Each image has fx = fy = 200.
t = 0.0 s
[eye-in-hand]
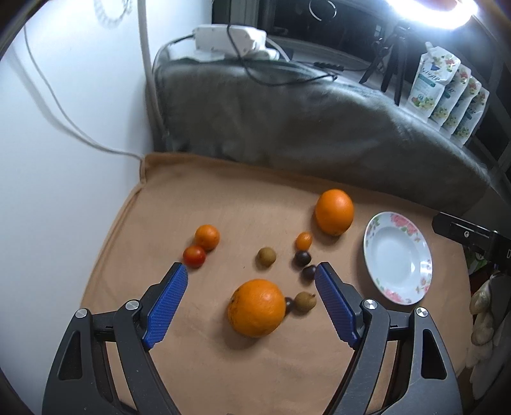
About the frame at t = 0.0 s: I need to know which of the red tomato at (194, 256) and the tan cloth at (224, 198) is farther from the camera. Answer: the tan cloth
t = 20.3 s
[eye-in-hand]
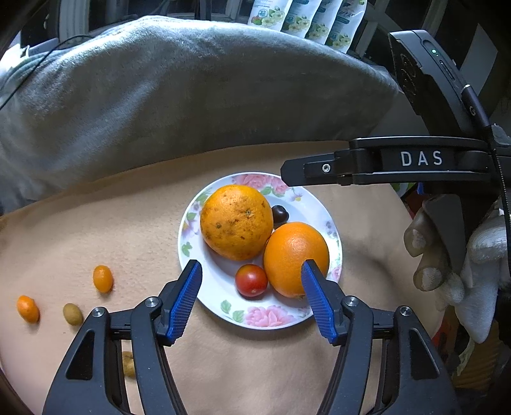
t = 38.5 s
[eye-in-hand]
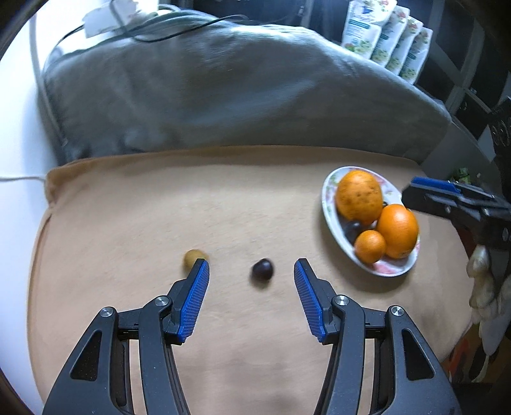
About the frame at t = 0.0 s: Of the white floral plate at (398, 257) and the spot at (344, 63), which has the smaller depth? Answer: the white floral plate at (398, 257)
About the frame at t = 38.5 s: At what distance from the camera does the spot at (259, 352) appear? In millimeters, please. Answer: 157mm
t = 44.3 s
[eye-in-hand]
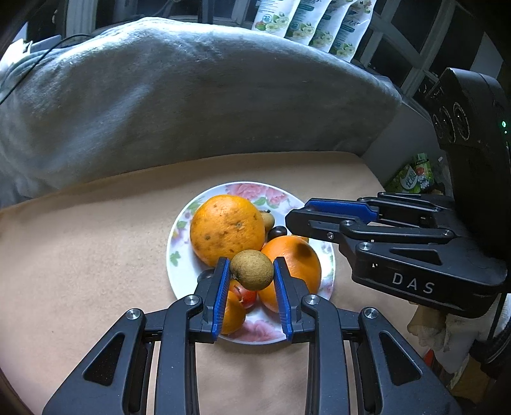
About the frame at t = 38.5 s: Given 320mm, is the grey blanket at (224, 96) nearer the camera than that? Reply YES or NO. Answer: YES
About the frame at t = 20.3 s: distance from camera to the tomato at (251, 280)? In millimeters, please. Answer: 176mm
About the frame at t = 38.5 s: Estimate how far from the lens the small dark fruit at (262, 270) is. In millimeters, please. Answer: 191mm
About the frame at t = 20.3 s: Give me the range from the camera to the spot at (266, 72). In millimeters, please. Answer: 193mm
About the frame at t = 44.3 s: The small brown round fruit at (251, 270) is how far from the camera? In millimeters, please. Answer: 109mm
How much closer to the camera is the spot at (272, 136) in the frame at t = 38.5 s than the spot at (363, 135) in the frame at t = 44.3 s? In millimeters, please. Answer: 75mm
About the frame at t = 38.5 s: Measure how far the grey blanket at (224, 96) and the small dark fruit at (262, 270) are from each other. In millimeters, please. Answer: 209mm
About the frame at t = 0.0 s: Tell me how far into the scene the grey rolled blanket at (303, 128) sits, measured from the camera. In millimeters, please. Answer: 285mm
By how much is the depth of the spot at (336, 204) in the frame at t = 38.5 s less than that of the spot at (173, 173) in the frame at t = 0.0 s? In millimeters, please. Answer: 118mm
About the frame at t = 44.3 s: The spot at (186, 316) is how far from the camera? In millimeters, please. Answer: 68mm
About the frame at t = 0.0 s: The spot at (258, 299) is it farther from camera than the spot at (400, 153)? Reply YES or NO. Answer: NO
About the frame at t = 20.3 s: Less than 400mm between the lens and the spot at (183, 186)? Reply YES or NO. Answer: YES
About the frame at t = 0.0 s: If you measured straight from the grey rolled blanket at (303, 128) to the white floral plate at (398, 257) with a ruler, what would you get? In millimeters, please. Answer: 292mm
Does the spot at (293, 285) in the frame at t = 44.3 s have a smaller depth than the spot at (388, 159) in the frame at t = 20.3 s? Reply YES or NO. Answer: NO
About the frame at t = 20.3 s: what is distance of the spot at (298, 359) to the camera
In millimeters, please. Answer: 163mm
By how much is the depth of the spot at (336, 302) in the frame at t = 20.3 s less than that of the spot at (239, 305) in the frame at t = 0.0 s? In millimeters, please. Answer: 126mm
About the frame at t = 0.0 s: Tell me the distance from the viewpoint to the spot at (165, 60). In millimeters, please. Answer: 256mm
